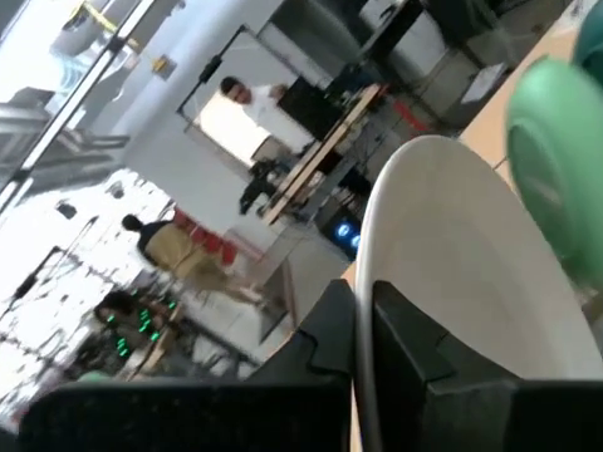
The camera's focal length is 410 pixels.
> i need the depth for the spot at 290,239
5065 millimetres
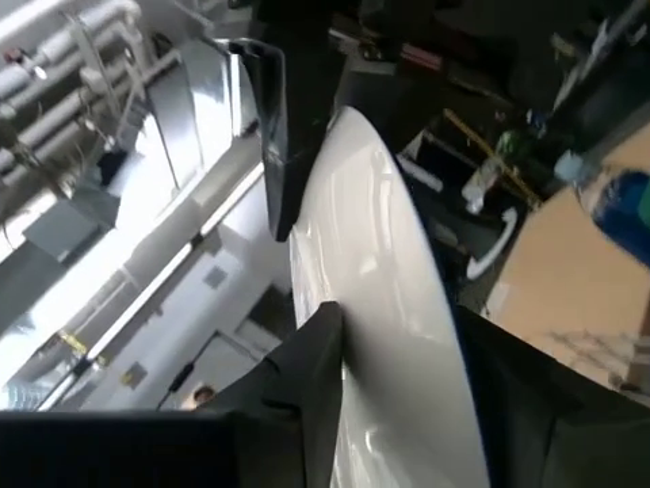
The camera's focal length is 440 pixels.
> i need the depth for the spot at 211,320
4314 millimetres
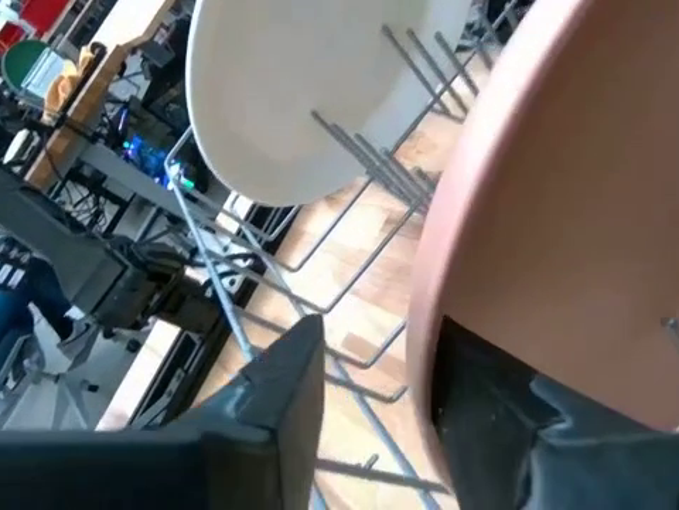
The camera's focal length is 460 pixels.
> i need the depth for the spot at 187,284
481 millimetres
